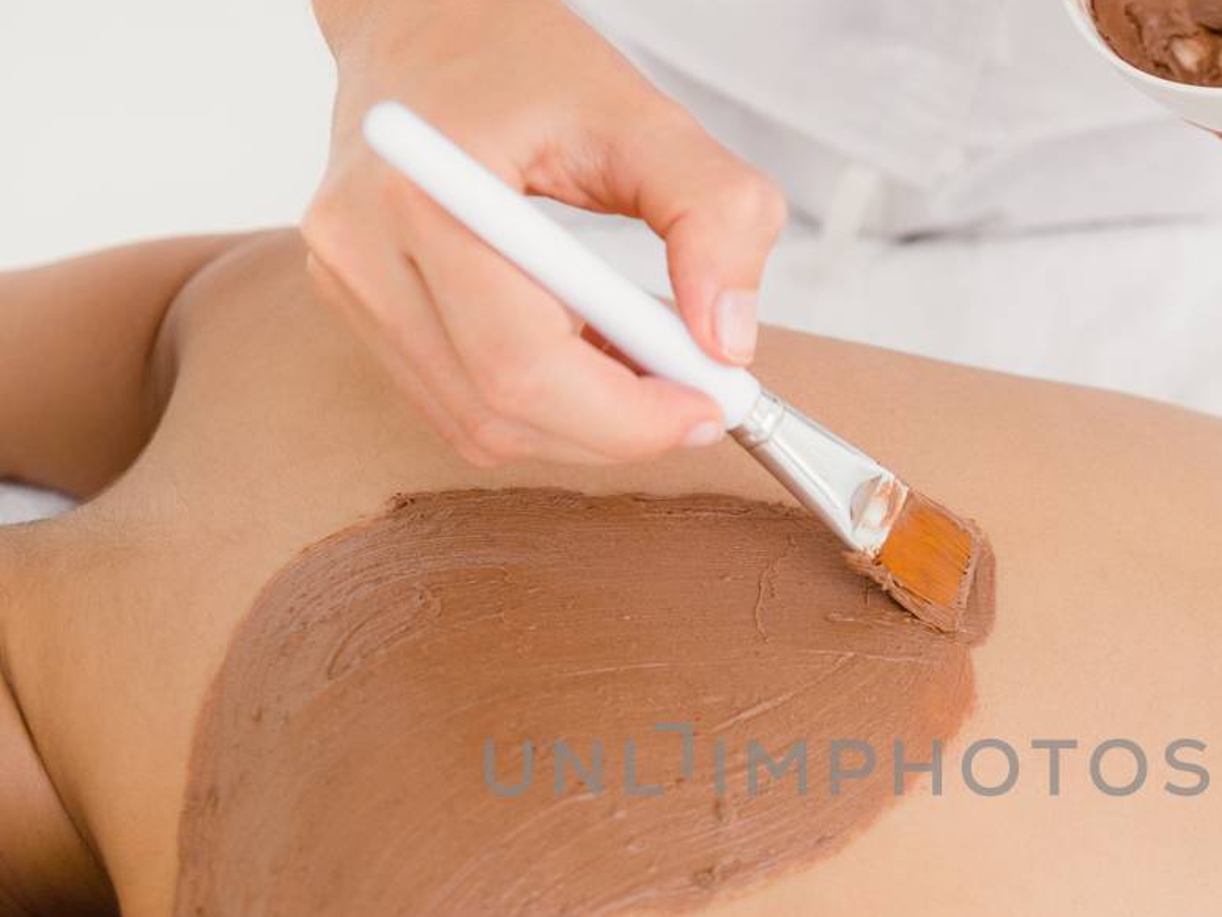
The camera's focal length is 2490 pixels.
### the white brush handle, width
14 millimeters or so.

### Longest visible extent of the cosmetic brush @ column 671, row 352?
About 189 millimeters, I think.

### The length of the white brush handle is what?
That's around 108 millimeters.

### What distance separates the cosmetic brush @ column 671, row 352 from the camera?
The cosmetic brush @ column 671, row 352 sits about 591 millimeters away.

